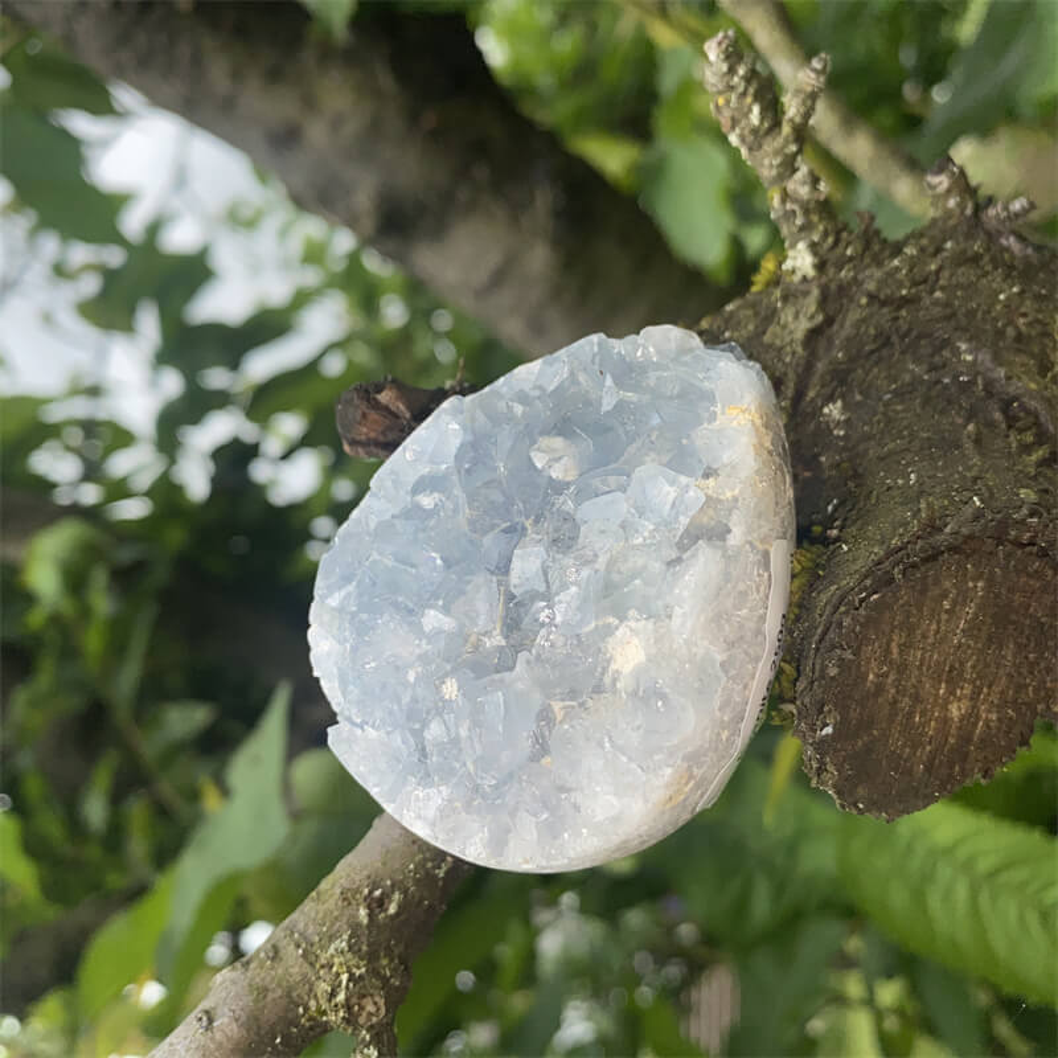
Operator: What's the camera depth reading for the green leaf at (x=230, y=840)?
Robot: about 36.5 centimetres
